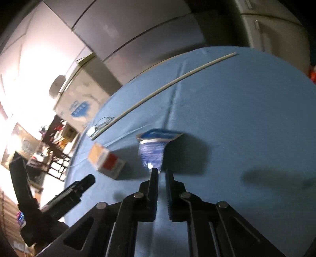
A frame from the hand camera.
Q1. Along the viewing direction, how far away is the wrapper at x=153, y=152 in mm? Digits only.
A1. 171

Q2. Along the viewing direction, how far away is the carton at x=105, y=161 in mm? Digits only.
A2. 195

Q3. Along the viewing direction, how far away is the spot at x=247, y=215 in mm? Digits only.
A3. 87

Q4. Along the viewing direction, how far away is the spot at x=177, y=146 in mm? Digits only.
A4. 188

Q5. Along the viewing direction, how far away is the spot at x=234, y=55 in mm? Digits only.
A5. 247

Q6. Along the viewing direction, how far away is the spot at x=206, y=131 in mm? Digits only.
A6. 176

Q7. What's the camera's distance to the spot at x=239, y=211 in mm? Digits only.
A7. 96

Q8. Distance of the spot at x=84, y=205 from the lens in mm? Digits only.
A8. 227

